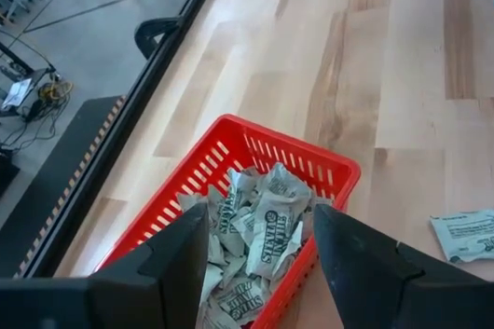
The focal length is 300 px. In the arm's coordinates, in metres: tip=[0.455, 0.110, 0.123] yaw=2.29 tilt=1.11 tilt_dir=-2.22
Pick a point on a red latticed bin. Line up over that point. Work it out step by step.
Red latticed bin: at (239, 145)
Going straight down, the gripper lands at: (297, 268)
Gap right in the picture ≈ -0.035 m
Gap up in the picture ≈ 0.109 m
Picture right, in the arm's axes = (cos(yaw), sin(yaw)) = (cos(2.29), sin(2.29)) = (-0.659, 0.752)
Picture up, in the arm's axes = (-sin(yaw), cos(yaw)) = (-0.752, -0.659)
Move = gap right × picture right + gap up × picture up = -0.035 × (-0.659, 0.752) + 0.109 × (-0.752, -0.659) = (-0.059, -0.098) m
Goal = tip + move = (0.455, 0.110) + (-0.059, -0.098) = (0.396, 0.012) m
Length of the move = √((-0.059)² + (-0.098)²) = 0.114 m
Already lined up (within 0.02 m)? 0.114 ≥ 0.02, so no
